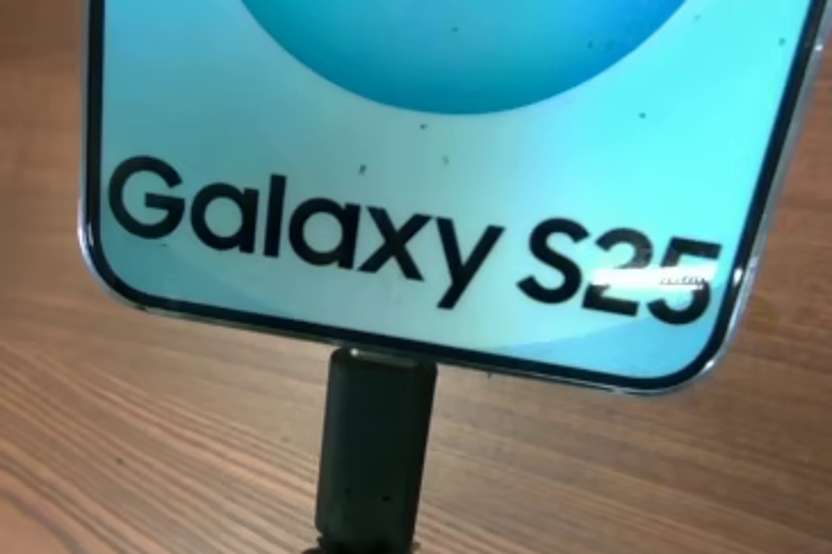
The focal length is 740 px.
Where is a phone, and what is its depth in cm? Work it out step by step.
Pixel: (445, 106)
Endpoints: (85, 148), (789, 148)
Size in pixels = 789 − 85 = 704 px
True size ≈ 6.7 cm
Distance from the camera = focal length × true size / size in pixels = 740 × 6.7 / 704 = 7.0 cm
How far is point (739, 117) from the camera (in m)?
0.063
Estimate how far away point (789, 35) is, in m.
0.061
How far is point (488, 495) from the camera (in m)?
0.358
